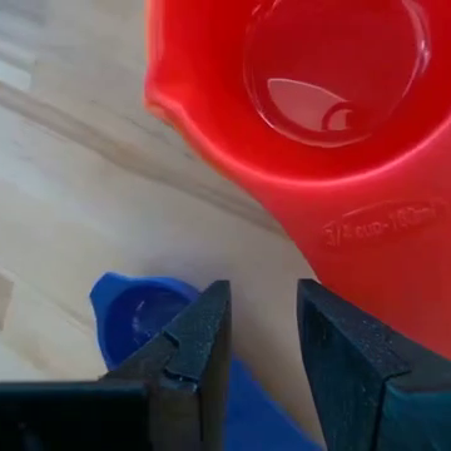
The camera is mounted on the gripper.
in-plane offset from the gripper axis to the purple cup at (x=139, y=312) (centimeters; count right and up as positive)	[-4.9, -3.9]
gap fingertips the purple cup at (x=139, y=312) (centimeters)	8.2
